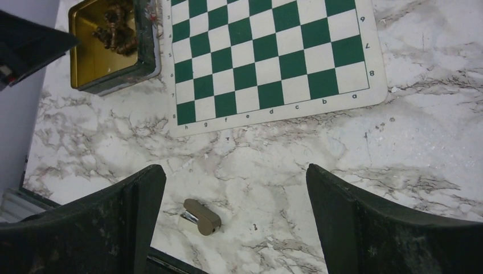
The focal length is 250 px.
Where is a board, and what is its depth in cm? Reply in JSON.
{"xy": [270, 60], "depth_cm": 36.8}
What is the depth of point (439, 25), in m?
0.290
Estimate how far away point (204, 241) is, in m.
0.388
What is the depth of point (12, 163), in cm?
61.0
